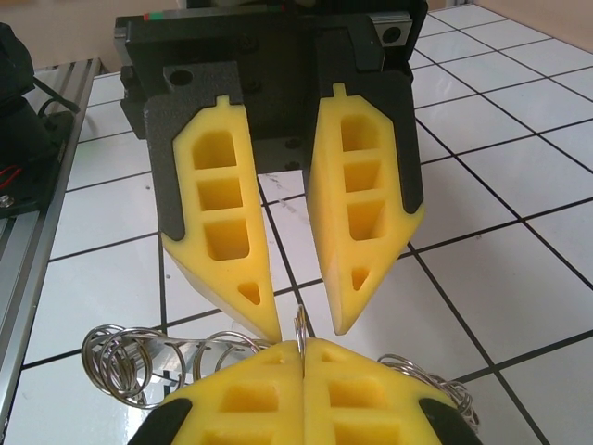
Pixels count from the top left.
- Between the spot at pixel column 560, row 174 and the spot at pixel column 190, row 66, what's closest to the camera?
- the spot at pixel column 190, row 66
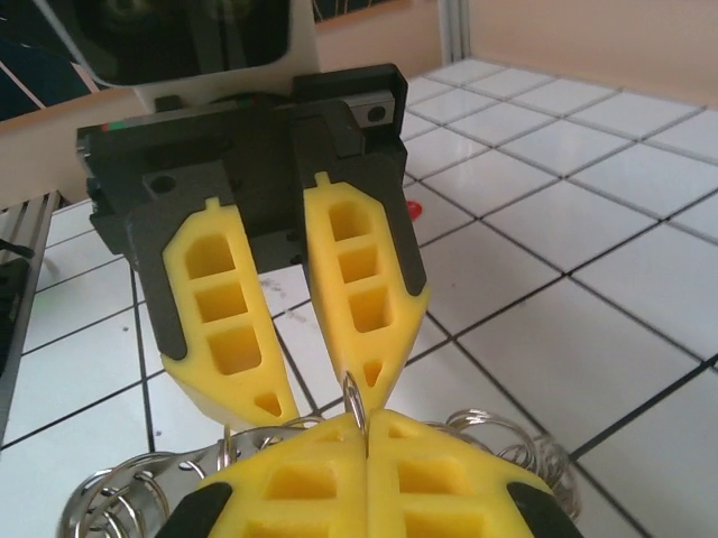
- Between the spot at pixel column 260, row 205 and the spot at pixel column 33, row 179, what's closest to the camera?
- the spot at pixel column 260, row 205
